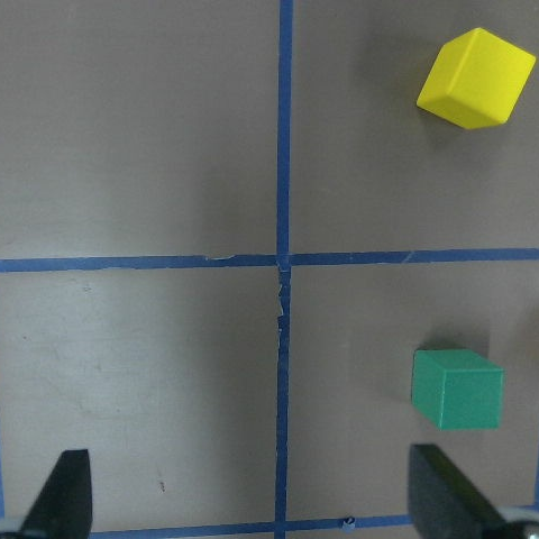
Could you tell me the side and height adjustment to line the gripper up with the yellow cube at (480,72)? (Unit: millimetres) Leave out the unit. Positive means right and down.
175, -171

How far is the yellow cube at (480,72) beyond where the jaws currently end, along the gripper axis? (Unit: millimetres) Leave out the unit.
220

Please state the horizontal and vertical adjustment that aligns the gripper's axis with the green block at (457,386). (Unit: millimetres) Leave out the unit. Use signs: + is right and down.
178, 57

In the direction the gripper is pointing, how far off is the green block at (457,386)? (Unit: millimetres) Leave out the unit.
233

